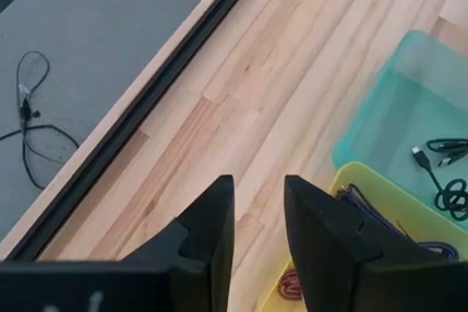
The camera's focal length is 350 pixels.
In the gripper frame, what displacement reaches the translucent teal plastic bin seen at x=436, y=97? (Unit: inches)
Shift 10.3 inches right, 2.4 inches down and 14.0 inches forward.
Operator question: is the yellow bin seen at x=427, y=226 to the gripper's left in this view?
No.
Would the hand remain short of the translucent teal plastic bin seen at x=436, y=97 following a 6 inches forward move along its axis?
Yes.
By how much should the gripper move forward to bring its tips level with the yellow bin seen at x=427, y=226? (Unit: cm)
Approximately 21.2 centimetres.
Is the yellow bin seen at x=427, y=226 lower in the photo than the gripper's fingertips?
Yes.
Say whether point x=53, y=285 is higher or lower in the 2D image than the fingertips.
In the 2D image, point x=53, y=285 appears lower than the fingertips.
